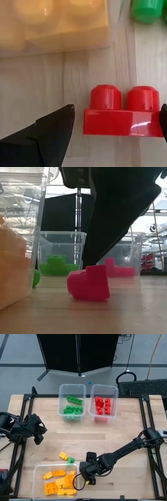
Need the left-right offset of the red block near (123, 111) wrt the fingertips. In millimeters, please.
4 to the right
